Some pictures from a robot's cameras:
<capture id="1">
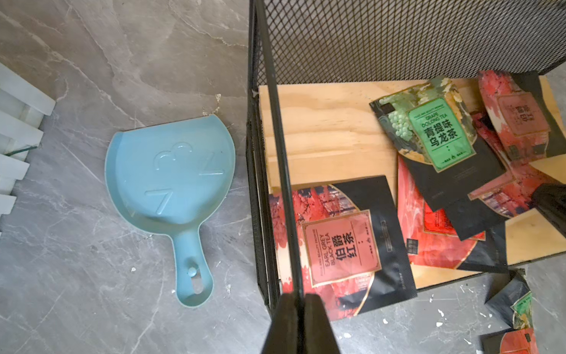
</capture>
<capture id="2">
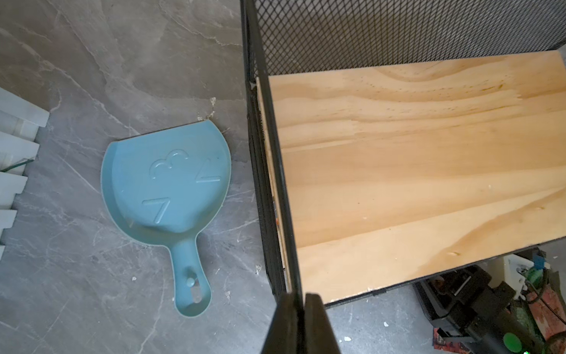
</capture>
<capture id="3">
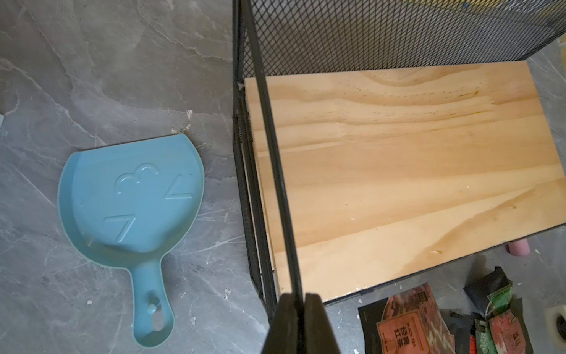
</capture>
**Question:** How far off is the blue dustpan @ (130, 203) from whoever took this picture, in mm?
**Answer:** 300mm

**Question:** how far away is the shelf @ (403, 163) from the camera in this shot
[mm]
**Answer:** 189mm

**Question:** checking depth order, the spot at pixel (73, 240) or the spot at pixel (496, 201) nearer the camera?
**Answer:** The spot at pixel (496, 201)

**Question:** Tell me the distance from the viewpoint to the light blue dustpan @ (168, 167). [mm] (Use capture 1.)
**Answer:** 324mm

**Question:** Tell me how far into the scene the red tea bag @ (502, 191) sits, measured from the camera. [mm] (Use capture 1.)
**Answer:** 184mm

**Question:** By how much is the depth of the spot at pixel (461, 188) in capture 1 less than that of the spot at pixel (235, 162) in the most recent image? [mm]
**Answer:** 141mm

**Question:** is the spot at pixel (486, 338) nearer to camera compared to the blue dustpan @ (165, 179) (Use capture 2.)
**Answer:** Yes

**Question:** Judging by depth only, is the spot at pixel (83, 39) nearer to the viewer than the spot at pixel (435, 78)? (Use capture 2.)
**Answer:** No

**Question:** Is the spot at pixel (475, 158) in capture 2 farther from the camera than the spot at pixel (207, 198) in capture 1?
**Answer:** No

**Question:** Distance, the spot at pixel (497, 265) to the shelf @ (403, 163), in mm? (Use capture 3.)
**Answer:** 345mm

